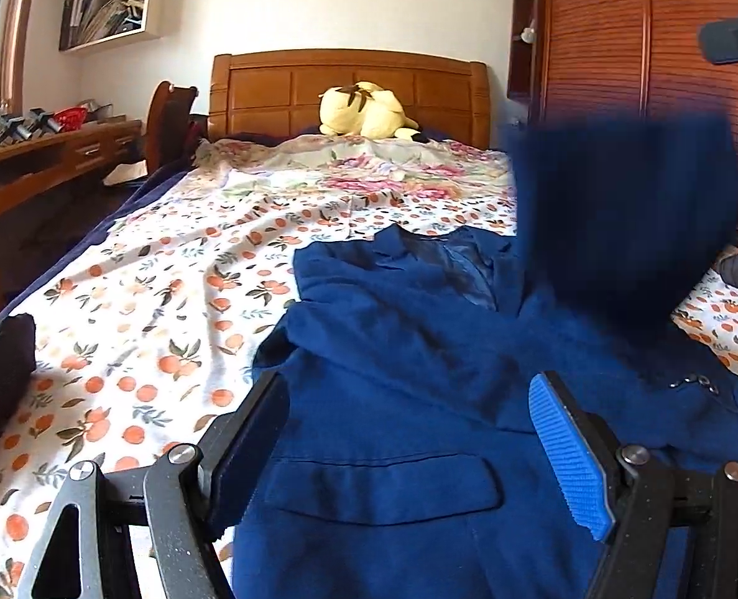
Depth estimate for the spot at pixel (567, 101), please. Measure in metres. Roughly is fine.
1.31 m
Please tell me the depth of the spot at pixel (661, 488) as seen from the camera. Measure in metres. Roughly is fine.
0.05 m
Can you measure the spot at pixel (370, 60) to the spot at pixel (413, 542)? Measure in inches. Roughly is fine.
78 in
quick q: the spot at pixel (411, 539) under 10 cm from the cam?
no
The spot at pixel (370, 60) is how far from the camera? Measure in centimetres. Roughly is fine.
164 cm
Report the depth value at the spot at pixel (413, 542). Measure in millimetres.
168 mm
